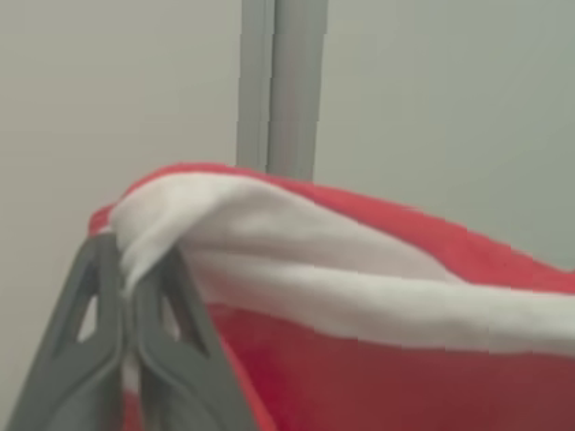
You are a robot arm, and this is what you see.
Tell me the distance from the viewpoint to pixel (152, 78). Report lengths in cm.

About 44.0 centimetres.

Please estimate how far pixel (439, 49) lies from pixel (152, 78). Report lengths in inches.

The distance is about 10.6 inches.

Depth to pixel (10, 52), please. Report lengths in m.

I'd estimate 0.373 metres.

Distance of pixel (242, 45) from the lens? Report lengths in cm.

I'd say 48.7 centimetres.

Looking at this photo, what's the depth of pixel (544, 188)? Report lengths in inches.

Somewhere near 29.4 inches.

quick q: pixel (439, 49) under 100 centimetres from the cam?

yes

